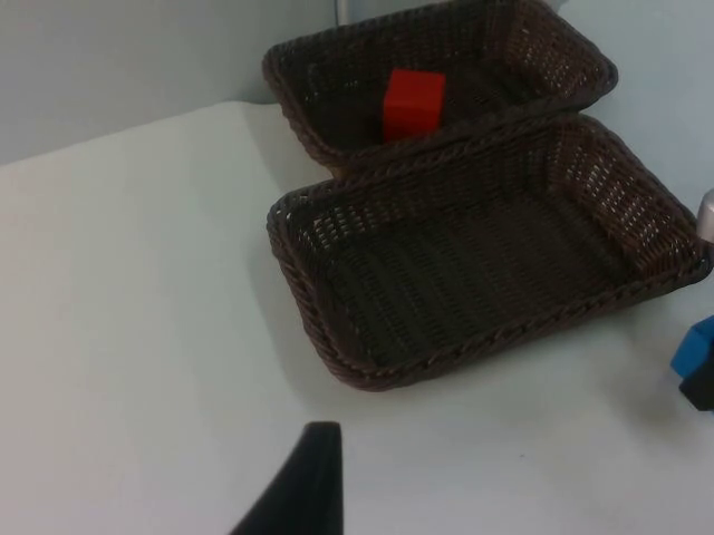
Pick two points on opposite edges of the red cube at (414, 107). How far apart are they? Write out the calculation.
True size ≈ 5.0 cm
Edge pixels: (383, 104), (441, 110)
Size in pixels = √((441 - 383)² + (110 - 104)²) = 58 px
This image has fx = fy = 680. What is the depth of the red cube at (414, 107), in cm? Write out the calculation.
Depth = focal length × true size / size in pixels = 680 × 5.0 / 58 = 58.6 cm
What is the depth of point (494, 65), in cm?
71.9
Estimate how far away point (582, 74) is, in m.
0.637
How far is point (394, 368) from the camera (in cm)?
43.1
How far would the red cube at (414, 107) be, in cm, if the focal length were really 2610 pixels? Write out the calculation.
Depth = focal length × true size / size in pixels = 2610 × 5.0 / 58 = 225.0 cm
